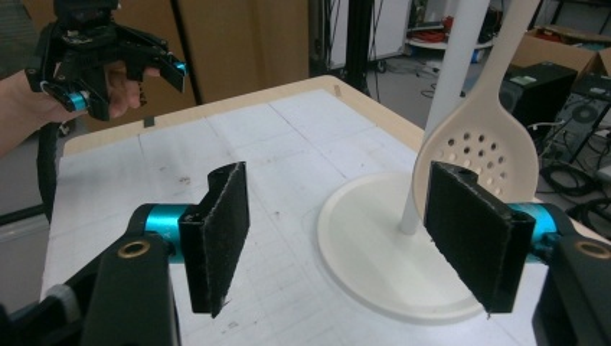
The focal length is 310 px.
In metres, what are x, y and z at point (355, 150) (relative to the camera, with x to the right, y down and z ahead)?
(0.080, -0.035, 0.503)

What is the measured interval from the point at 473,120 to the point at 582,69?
2329 millimetres

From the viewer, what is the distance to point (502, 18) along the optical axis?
270.8cm

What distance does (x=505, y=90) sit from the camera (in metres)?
1.432

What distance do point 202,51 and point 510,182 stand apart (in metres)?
1.796

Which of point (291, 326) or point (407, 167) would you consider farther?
point (407, 167)

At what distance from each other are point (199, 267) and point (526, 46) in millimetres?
2728

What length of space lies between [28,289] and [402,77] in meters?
2.445

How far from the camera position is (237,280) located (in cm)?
32.5

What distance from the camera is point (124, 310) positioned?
0.155ft

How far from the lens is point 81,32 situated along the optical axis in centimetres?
31.6

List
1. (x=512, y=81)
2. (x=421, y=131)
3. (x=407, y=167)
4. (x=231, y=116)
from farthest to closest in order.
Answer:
(x=512, y=81) → (x=231, y=116) → (x=421, y=131) → (x=407, y=167)

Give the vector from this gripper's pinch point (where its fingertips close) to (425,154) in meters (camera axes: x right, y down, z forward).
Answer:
(0.078, -0.019, 0.112)

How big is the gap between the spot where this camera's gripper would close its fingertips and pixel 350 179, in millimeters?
339

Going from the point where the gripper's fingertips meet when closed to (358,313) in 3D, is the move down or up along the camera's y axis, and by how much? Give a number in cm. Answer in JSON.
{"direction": "down", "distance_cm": 12.6}

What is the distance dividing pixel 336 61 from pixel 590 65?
4.983 feet

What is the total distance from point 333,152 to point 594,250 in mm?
444

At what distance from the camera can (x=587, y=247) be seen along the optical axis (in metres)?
0.061

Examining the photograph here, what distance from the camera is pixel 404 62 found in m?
2.640

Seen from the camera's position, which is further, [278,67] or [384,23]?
[384,23]

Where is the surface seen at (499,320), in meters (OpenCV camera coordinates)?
(0.177, 0.135, 0.283)

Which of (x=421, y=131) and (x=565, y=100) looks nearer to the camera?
(x=421, y=131)

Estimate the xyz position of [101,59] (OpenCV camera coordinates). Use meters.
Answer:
(-0.217, -0.120, 0.332)

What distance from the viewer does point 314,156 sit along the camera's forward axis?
49.4 centimetres

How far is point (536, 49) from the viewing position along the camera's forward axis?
2.072m

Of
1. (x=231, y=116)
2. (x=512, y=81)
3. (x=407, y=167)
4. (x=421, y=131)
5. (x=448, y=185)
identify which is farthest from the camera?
(x=512, y=81)

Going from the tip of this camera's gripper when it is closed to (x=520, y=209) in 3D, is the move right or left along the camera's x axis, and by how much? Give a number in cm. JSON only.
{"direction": "right", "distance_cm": 4.4}
